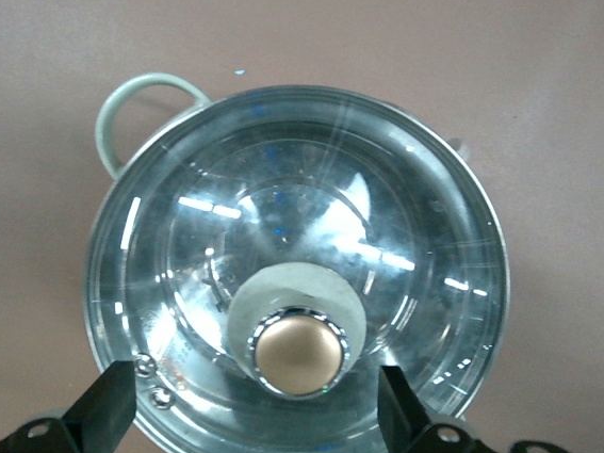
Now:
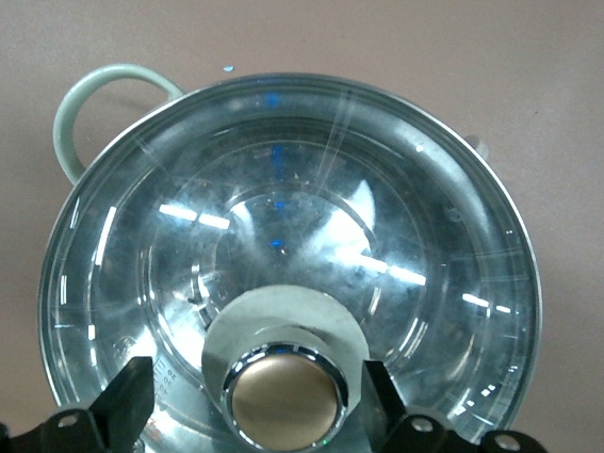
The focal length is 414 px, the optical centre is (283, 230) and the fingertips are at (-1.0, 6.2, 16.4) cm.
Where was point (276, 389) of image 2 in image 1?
[292, 344]
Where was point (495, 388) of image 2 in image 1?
[469, 362]
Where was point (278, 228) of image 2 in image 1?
[283, 217]
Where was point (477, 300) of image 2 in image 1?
[457, 283]
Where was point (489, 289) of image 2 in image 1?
[467, 274]
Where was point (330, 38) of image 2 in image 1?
[330, 46]
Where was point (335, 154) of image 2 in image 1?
[335, 152]
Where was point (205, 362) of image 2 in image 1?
[230, 326]
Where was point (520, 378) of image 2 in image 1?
[489, 350]
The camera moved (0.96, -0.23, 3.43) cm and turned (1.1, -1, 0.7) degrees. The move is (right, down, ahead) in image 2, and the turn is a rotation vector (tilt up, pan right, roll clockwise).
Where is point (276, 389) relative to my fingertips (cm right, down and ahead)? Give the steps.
In image 1: (292, 344)
Lens distortion: small
With the camera's turn undone = (292, 344) rotated by (-1.1, 1, -0.7) degrees = (301, 353)
Shift in y = 353 - 389 = -36 px
Pixels from centre = 353 - 230 = 123 px
Depth = (focal length * move down - pixels from centre * move ahead) / shift = (414 * (-0.23) - 123 * 3.43) / (-36) = (-95.22 - 421.89) / (-36) = -517.11 / (-36) = 14.4 cm
Right of the camera = (x - centre x) * depth / focal length = (276 - 283) * 14.4 / 414 = -0.2 cm
Down from the camera = (y - centre y) * depth / focal length = (389 - 230) * 14.4 / 414 = 5.5 cm
From the fingertips = (right, down, depth) - fingertips = (-0.2, 5.5, 14.4) - (-1.0, 6.2, 16.4) = (0.8, -0.7, -2.0) cm
Between the fingers? yes
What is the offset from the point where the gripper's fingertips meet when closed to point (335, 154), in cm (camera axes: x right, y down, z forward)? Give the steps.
In image 1: (335, 152)
Lens distortion: small
With the camera's turn undone = (335, 152) rotated by (-1.1, 1, -0.7) degrees = (341, 159)
Shift in x = 341 - 335 = 6 px, too small to triangulate
Estimated depth: about 25.5 cm
Right of the camera = (x - centre x) * depth / focal length = (335 - 283) * 25.5 / 414 = 3.2 cm
Down from the camera = (y - centre y) * depth / focal length = (154 - 230) * 25.5 / 414 = -4.7 cm
From the fingertips = (right, down, depth) - fingertips = (3.2, -4.7, 25.5) - (-1.0, 6.2, 16.4) = (4.2, -10.9, 9.1) cm
Between the fingers? no
